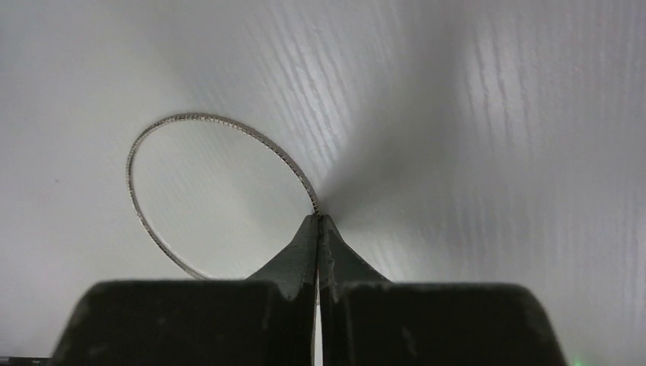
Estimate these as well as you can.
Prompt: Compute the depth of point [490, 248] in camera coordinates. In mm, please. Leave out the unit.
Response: 136

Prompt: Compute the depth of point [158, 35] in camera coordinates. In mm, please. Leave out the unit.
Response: 127

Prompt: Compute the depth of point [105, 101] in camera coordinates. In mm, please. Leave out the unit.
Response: 151

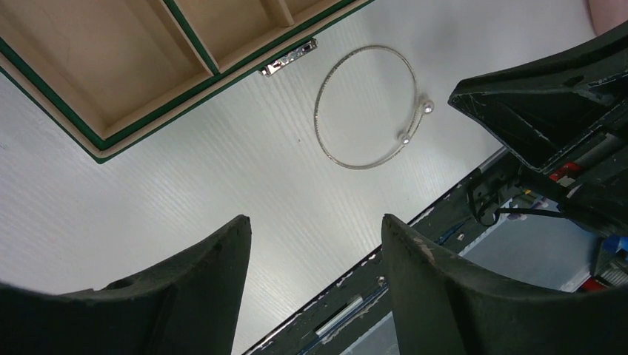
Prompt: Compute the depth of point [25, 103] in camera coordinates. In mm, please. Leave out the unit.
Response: 179

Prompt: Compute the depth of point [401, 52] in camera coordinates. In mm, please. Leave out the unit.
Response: 275

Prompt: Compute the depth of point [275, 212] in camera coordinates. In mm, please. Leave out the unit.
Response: 287

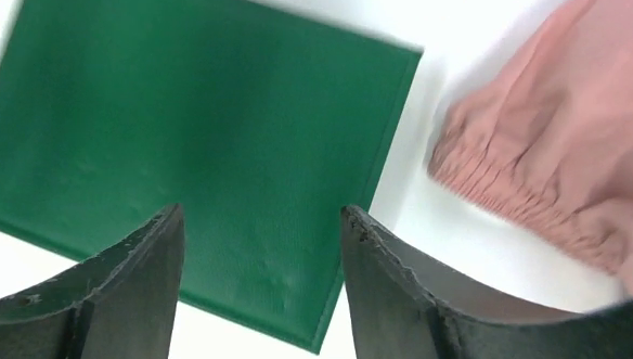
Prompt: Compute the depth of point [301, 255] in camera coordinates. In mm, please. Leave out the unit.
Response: 248

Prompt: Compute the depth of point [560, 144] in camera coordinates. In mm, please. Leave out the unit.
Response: 280

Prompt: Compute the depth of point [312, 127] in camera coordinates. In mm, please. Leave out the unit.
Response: 249

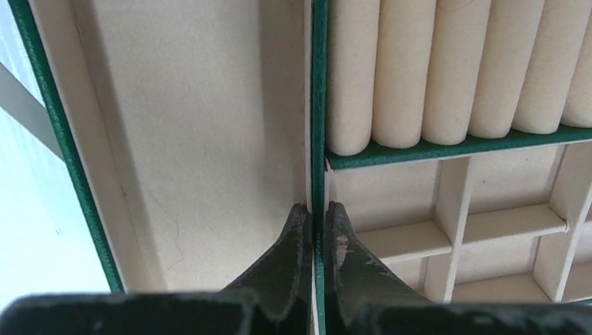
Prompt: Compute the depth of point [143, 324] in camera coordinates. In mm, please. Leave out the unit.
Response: 33

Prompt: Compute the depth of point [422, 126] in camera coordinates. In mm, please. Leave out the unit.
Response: 134

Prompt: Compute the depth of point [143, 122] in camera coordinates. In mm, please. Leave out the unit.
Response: 141

